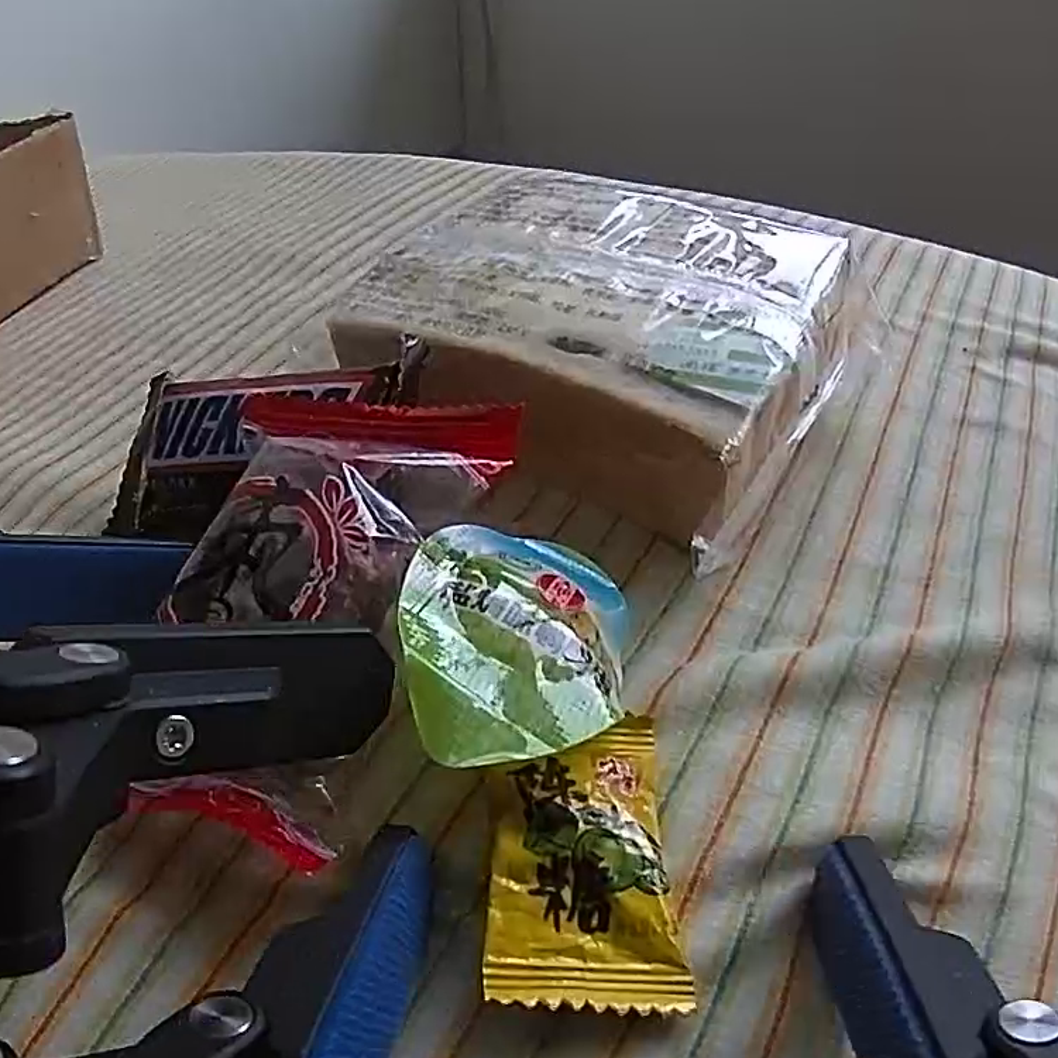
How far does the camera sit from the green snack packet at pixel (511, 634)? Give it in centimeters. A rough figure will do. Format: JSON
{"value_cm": 13}
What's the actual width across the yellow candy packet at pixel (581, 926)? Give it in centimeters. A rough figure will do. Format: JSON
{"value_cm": 2}
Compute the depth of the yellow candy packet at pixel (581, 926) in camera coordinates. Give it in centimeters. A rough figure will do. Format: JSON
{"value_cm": 11}
